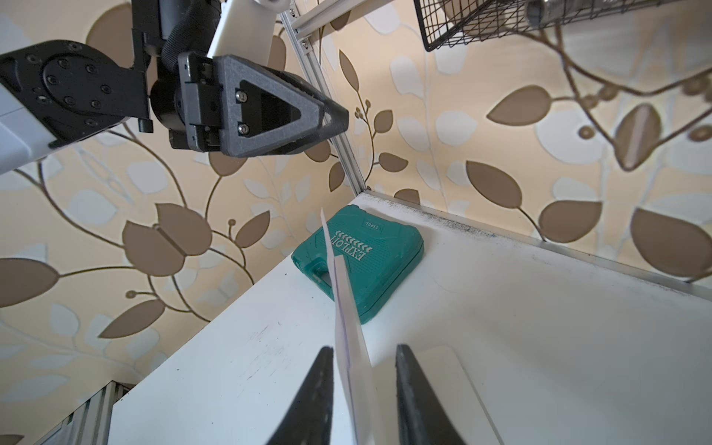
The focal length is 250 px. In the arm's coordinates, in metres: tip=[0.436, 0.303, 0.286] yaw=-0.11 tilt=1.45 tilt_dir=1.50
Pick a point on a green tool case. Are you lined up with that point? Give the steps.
Green tool case: pixel (379, 246)
Going straight down, the gripper lands: below the picture
Offset right in the picture: about -0.044 m
Offset up in the picture: about 0.319 m
Picture right, in the arm's axes = (cos(yaw), sin(yaw)) = (cos(-0.11), sin(-0.11)) = (0.994, -0.110)
Picture up, in the arm's axes = (-sin(yaw), cos(yaw)) = (0.110, 0.994)
Move = offset right * picture right + offset up * picture up = -0.044 * (0.994, -0.110) + 0.319 * (0.110, 0.994) = (-0.009, 0.322) m
Target = tip + move = (0.436, 0.303) + (-0.009, 0.322) = (0.427, 0.625) m
Distance to move = sqrt((-0.009)^2 + 0.322^2) = 0.322 m
Lined up (within 0.02 m)? 0.322 >= 0.02, so no
